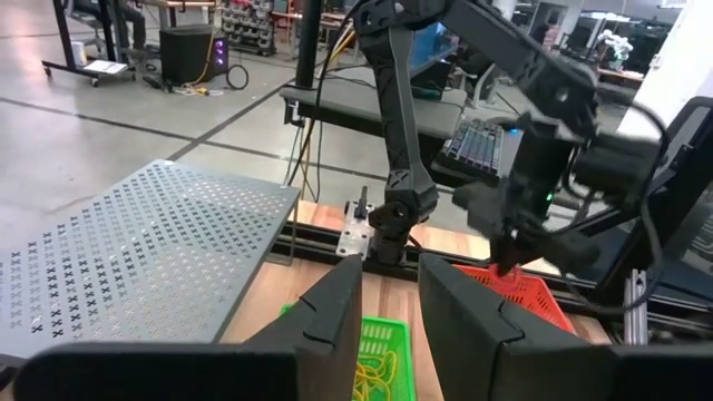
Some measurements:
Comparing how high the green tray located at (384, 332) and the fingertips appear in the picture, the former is lower.
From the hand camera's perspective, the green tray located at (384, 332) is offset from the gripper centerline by 0.24 metres down.
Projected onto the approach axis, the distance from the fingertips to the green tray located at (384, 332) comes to 0.26 metres.
